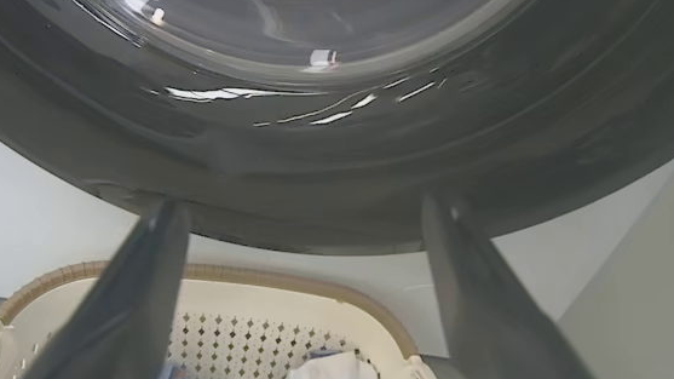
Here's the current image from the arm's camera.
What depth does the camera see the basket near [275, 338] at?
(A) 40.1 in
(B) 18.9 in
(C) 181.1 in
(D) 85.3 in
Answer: (B)
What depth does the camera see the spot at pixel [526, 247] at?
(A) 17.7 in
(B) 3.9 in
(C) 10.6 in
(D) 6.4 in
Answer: (A)
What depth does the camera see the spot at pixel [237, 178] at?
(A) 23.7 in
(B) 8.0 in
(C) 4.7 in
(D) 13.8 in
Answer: (D)
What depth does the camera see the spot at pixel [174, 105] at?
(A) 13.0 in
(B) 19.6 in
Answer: (A)
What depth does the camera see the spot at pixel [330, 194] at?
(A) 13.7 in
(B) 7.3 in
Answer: (A)
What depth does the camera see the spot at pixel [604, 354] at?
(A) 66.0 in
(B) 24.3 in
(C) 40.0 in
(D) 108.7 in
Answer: (B)
